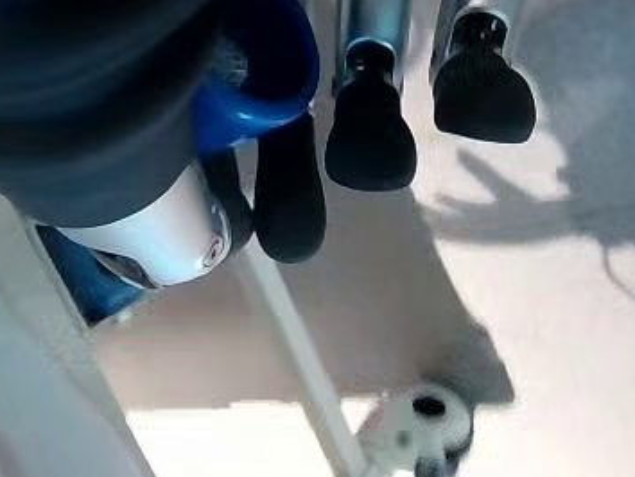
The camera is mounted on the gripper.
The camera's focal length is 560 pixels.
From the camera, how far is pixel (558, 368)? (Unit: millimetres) 679
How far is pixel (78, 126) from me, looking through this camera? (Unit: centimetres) 6
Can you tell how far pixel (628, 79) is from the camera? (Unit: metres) 0.53
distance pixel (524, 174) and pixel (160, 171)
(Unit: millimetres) 592
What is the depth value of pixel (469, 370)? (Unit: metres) 0.74
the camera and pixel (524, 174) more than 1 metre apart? no
